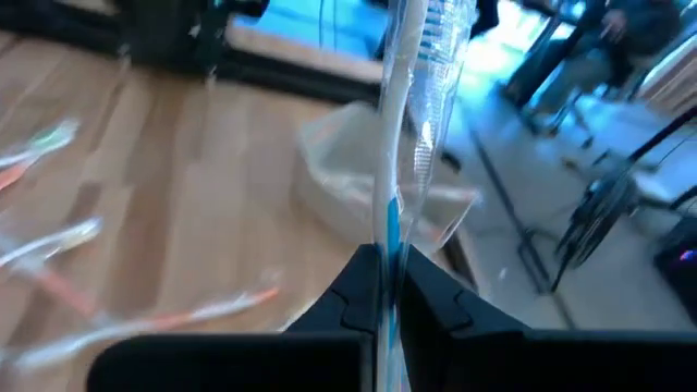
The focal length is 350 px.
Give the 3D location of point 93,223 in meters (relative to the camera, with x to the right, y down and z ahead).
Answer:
(-0.235, 0.026, 0.313)

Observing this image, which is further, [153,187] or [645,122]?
[645,122]

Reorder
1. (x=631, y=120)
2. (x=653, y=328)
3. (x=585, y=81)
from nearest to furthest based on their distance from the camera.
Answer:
1. (x=653, y=328)
2. (x=585, y=81)
3. (x=631, y=120)

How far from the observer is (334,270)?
1.247 ft

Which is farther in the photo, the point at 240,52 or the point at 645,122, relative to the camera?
the point at 645,122

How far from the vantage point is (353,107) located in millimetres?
450

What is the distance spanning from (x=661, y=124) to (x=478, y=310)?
539.3 centimetres

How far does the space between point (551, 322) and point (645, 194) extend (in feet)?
5.433

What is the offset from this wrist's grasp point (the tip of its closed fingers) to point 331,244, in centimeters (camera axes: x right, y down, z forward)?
(-3.7, 3.8, 29.2)

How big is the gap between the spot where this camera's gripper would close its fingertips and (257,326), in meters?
0.247

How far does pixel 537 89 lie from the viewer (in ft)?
9.859

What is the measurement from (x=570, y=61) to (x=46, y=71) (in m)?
3.207

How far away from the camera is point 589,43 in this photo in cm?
259.0

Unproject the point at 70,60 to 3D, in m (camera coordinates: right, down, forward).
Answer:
(-0.355, -0.167, 0.434)

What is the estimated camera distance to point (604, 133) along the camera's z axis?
11.162 feet

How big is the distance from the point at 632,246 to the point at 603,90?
4.098ft

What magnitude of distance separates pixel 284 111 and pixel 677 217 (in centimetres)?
329.3

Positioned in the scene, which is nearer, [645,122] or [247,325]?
[247,325]

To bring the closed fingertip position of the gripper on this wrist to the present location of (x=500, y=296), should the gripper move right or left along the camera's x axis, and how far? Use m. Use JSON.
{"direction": "right", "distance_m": 0.651}

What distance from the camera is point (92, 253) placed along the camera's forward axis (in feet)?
0.990

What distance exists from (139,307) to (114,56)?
359 mm

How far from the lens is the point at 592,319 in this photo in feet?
5.671

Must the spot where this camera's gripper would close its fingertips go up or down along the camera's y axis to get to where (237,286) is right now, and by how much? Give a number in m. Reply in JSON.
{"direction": "down", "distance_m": 0.068}

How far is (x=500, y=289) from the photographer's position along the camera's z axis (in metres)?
1.634

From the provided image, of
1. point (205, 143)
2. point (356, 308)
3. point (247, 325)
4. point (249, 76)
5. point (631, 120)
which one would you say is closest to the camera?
point (356, 308)

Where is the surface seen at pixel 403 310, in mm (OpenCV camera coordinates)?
(11, 27, 83)

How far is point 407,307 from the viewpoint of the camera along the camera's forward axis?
0.080 meters
